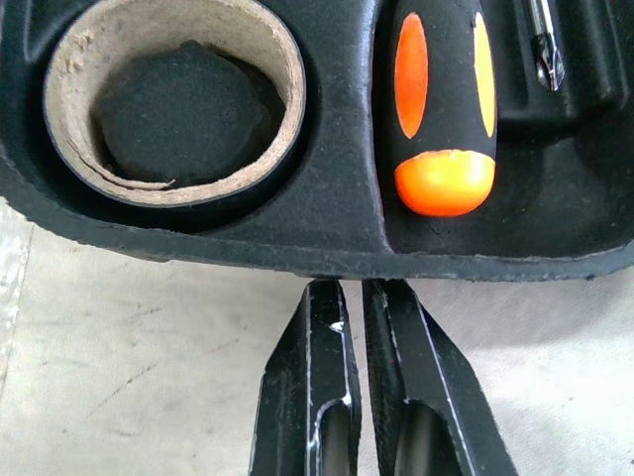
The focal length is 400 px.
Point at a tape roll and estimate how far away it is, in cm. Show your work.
Position in the image: (70, 149)
Opposite edges: (44, 104), (305, 104)
Apparent span = 305 - 44 = 261 px
Actual span ≈ 6.1 cm
Distance from the camera = focal length · actual span / apparent span = 400 · 6.1 / 261 = 9.3 cm
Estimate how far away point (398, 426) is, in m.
0.06
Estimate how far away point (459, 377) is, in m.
0.06
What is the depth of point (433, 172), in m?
0.09
